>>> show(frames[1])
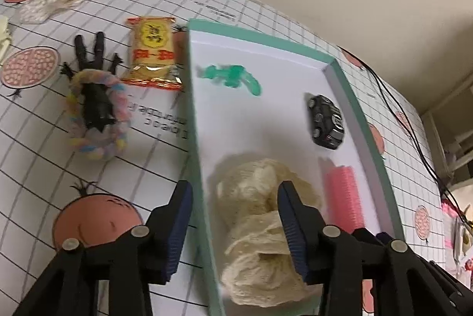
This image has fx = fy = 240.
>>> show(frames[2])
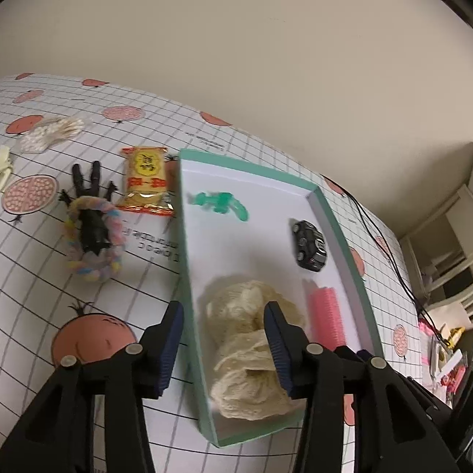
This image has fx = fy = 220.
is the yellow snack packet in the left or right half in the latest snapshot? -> left
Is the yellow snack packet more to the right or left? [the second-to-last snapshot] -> left
